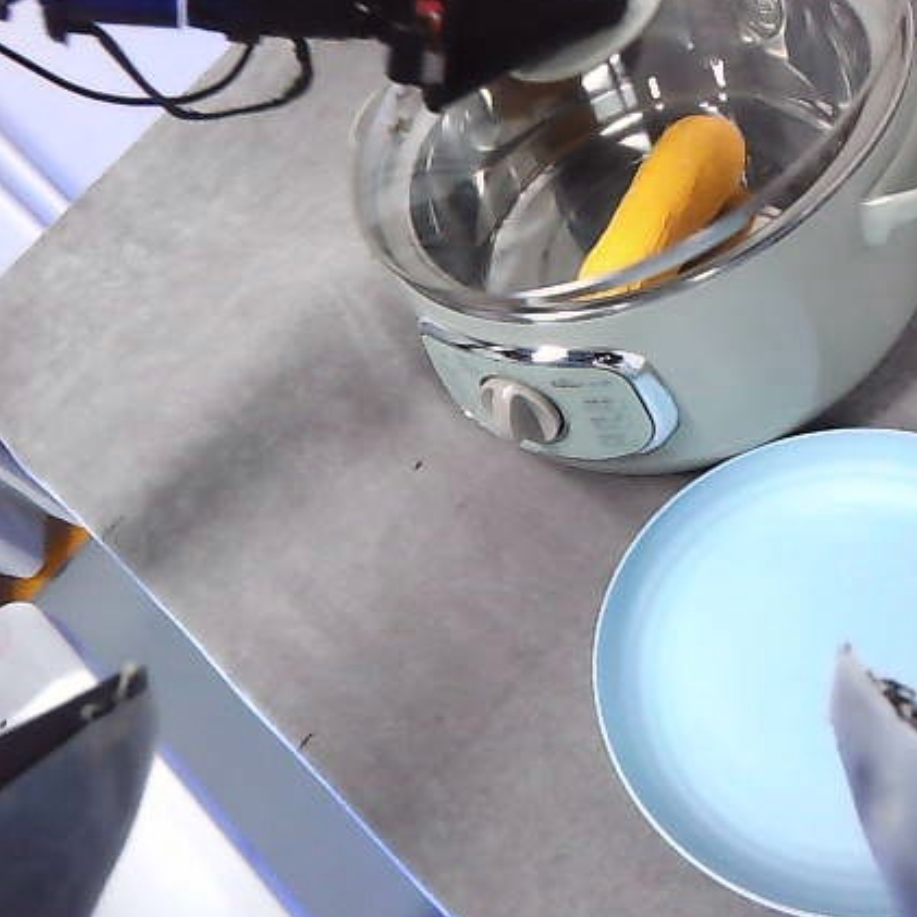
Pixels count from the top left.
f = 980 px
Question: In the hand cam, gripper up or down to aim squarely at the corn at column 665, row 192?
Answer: up

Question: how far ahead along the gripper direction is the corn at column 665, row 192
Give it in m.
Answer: 0.360

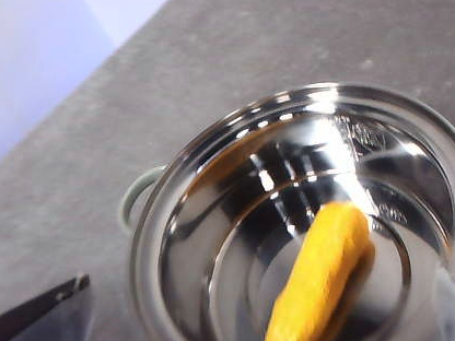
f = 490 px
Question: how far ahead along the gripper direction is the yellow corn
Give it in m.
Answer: 0.184

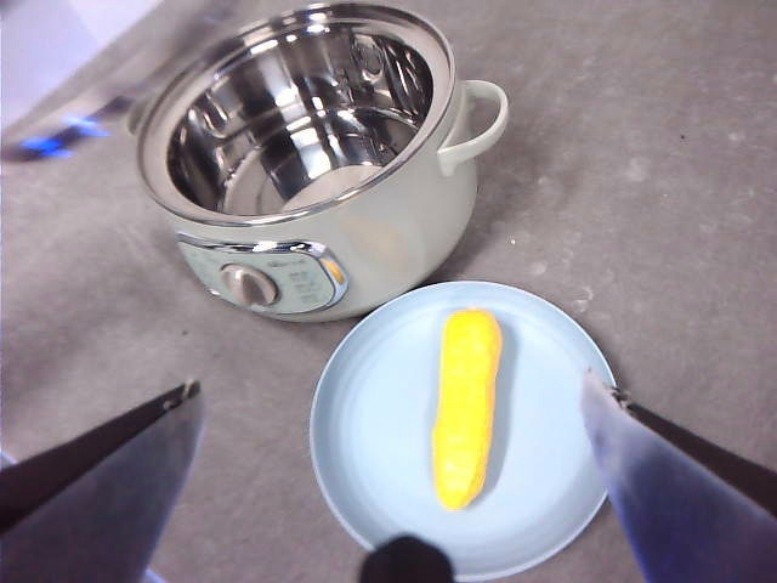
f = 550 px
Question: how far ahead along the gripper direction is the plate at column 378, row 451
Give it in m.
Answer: 0.191

